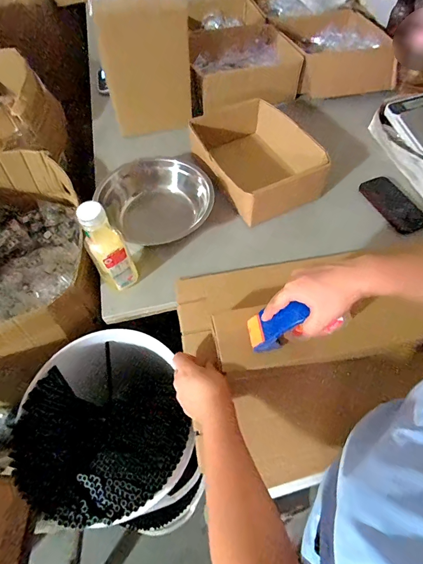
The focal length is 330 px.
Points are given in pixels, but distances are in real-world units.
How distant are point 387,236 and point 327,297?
428mm

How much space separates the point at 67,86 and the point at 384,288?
1.98 meters

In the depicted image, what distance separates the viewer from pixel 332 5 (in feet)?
3.61

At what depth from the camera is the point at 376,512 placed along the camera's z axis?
243 millimetres

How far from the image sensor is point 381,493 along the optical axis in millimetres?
252

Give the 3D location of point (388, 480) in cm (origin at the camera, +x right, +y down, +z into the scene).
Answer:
(13.1, 14.5, 25.8)

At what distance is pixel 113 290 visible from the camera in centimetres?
63.6

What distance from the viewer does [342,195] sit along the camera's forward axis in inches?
30.30

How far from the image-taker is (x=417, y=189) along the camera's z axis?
0.76 metres

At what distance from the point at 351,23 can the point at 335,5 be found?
0.10 meters

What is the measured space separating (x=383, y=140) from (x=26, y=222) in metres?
0.96

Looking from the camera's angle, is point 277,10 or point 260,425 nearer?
point 260,425

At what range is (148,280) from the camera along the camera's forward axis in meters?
0.65

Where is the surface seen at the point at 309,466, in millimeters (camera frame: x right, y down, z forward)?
(145, 268, 516)

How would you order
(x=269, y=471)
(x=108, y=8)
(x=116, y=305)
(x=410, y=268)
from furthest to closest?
(x=108, y=8), (x=116, y=305), (x=269, y=471), (x=410, y=268)

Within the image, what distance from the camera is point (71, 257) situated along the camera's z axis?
87.7 centimetres

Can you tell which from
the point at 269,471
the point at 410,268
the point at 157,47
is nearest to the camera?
the point at 410,268

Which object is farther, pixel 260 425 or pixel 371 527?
pixel 260 425

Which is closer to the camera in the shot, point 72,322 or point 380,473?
point 380,473

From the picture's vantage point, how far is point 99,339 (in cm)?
68.9

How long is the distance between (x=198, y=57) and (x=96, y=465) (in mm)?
1156

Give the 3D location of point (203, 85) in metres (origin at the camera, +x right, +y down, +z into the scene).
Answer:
(-0.023, -0.574, 0.910)

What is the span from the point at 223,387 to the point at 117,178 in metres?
0.47
